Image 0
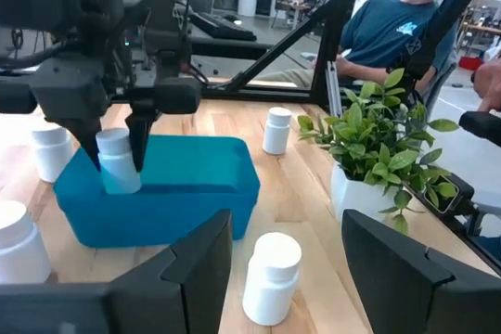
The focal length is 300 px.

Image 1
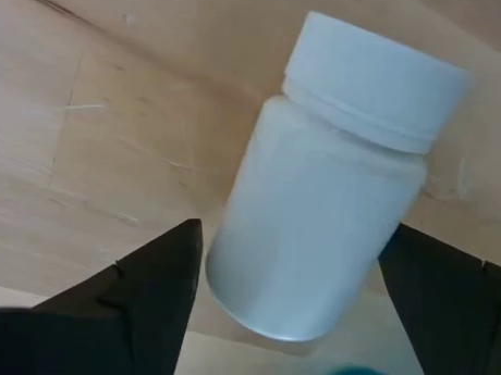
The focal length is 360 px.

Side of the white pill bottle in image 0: left.
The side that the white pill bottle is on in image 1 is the right.
